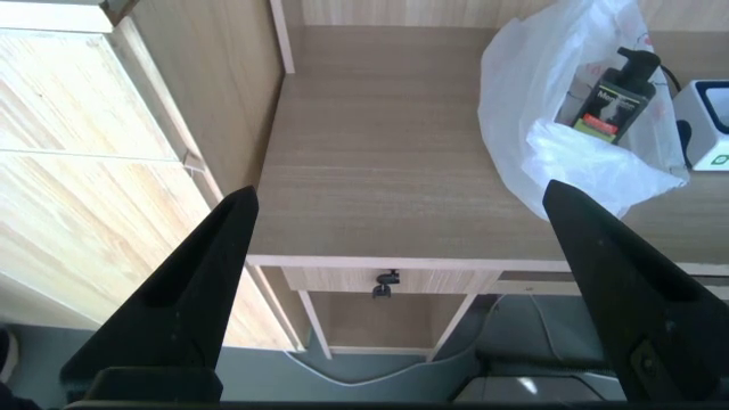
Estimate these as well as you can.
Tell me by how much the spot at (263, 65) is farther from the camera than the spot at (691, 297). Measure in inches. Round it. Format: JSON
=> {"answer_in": 18}
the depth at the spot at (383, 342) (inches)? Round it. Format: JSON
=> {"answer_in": 38}
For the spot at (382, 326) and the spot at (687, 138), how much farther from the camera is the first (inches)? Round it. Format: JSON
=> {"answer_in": 19}
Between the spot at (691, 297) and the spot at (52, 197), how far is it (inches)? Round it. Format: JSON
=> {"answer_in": 22}
